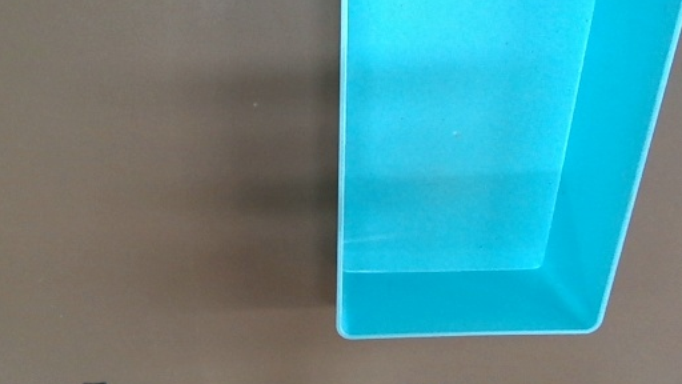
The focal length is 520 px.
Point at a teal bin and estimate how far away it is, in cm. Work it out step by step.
Location: (342, 158)
Endpoints: (340, 138), (652, 138)
Span in the image = 652 − 340 = 312 px
Real span ≈ 25.2 cm
Depth = focal length × real span / span in the image = 520 × 25.2 / 312 = 42.0 cm
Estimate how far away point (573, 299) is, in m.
0.492
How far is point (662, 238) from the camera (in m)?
0.540
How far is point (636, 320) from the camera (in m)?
0.582
